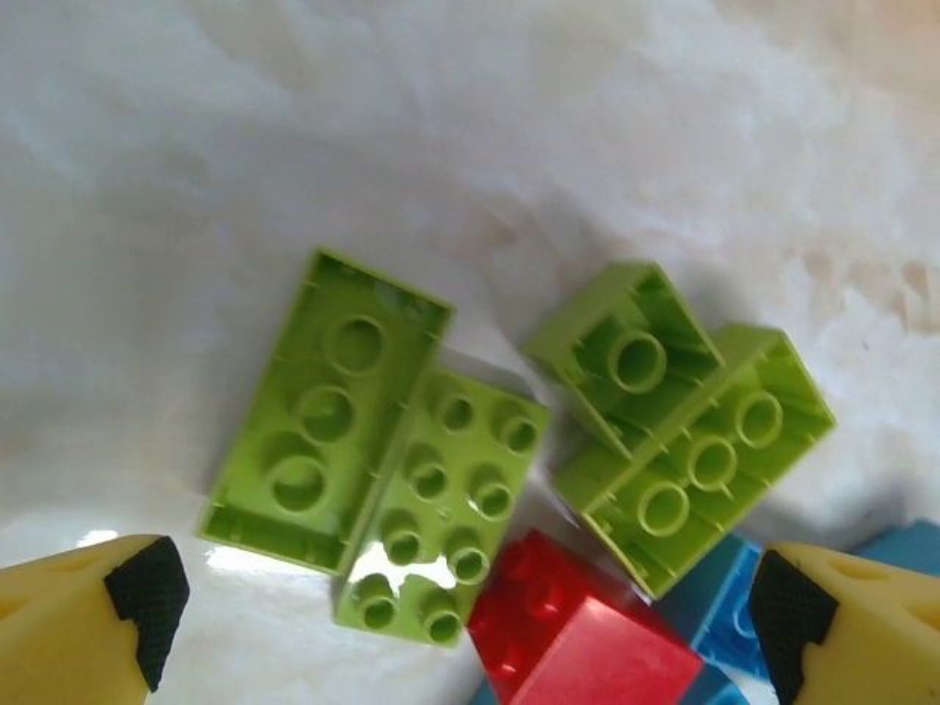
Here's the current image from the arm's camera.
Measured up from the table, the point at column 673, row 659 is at 3.1 centimetres.
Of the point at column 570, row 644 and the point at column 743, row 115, the point at column 570, row 644 is higher.
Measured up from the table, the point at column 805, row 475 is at 0.0 centimetres.
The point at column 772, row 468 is 2.1 centimetres above the table.
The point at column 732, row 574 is 2.3 centimetres above the table.
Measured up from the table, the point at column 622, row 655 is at 3.1 centimetres.
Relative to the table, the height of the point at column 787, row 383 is 1.8 centimetres.
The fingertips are 4.8 centimetres off the table.
